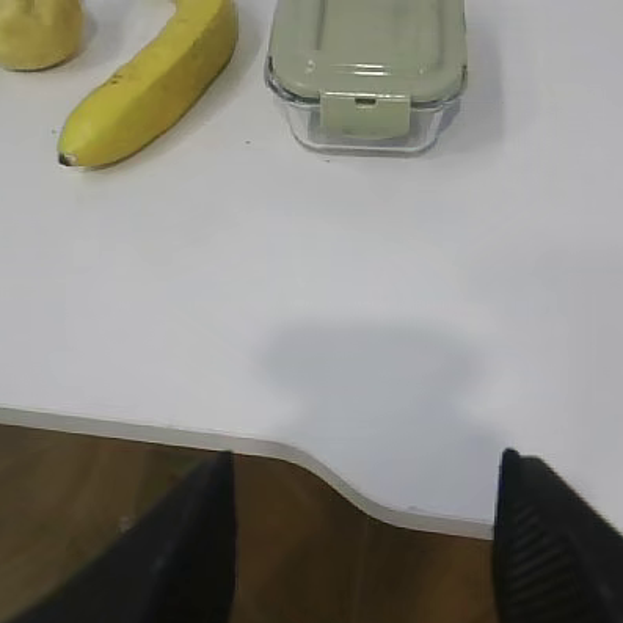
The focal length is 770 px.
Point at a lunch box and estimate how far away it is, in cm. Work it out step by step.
Pixel: (367, 71)
Opposite edges: (265, 77), (466, 77)
Size in pixels = 466 - 265 = 201 px
True size ≈ 10.4 cm
Depth = focal length × true size / size in pixels = 770 × 10.4 / 201 = 39.8 cm
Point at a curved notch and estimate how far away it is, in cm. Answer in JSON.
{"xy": [338, 479], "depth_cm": 33.5}
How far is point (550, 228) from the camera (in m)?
0.414
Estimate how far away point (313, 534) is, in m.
1.171
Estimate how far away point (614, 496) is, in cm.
32.9
